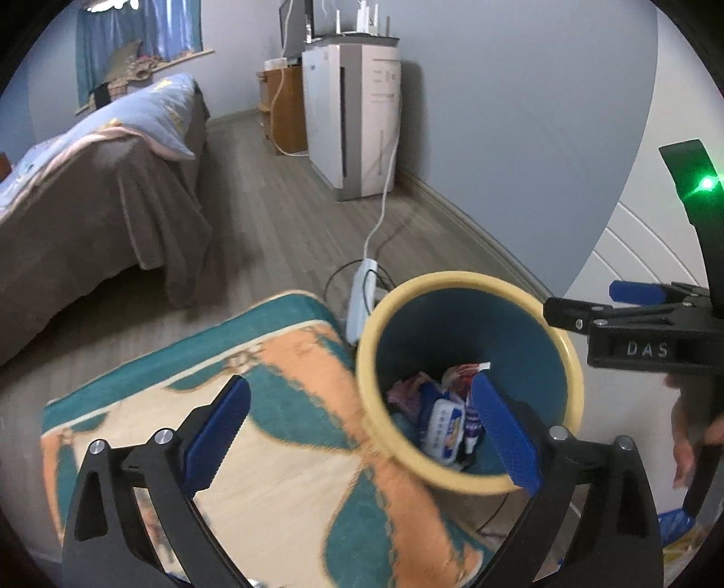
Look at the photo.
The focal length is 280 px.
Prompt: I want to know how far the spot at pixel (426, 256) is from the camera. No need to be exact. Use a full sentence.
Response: By my estimate, the spot at pixel (426, 256) is 765 millimetres from the camera.

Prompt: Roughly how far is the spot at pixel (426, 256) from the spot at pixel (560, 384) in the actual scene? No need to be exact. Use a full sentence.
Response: Between the spot at pixel (426, 256) and the spot at pixel (560, 384), the distance is 557 millimetres.

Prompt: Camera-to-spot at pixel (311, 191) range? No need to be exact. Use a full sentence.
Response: From where the picture was taken, the spot at pixel (311, 191) is about 1019 millimetres away.

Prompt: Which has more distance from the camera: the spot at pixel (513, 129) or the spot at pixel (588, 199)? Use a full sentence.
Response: Between the spot at pixel (588, 199) and the spot at pixel (513, 129), the more distant from the lens is the spot at pixel (513, 129).

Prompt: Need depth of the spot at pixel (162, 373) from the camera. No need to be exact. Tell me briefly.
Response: The depth of the spot at pixel (162, 373) is 259 millimetres.

